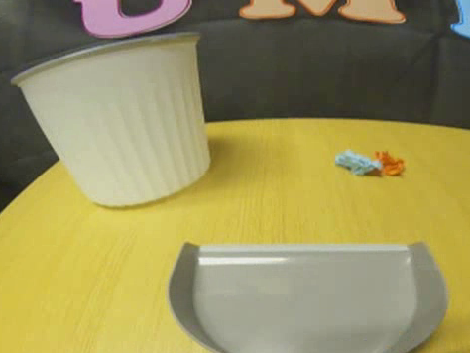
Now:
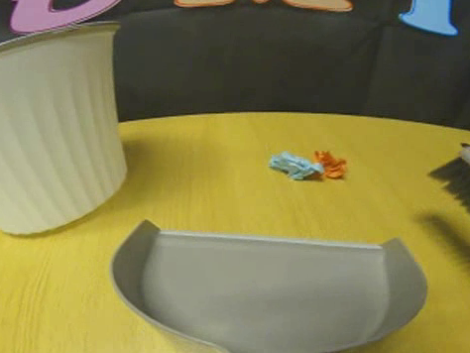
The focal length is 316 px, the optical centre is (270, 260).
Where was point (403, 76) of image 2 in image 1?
[463, 87]
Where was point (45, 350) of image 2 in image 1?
[119, 295]
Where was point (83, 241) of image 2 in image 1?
[169, 215]
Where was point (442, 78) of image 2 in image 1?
out of view
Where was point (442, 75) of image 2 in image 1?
out of view
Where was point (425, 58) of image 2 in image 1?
out of view
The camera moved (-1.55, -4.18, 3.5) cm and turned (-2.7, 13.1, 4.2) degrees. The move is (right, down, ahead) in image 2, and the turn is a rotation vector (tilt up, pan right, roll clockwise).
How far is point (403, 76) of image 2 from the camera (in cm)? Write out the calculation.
Same point in image 1: (463, 87)
Lens distortion: too large to triangulate
Depth by eye ≈ 59.1 cm
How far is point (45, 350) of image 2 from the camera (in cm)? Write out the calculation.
Same point in image 1: (119, 295)
Lens distortion: too large to triangulate
Depth by eye ≈ 18.6 cm
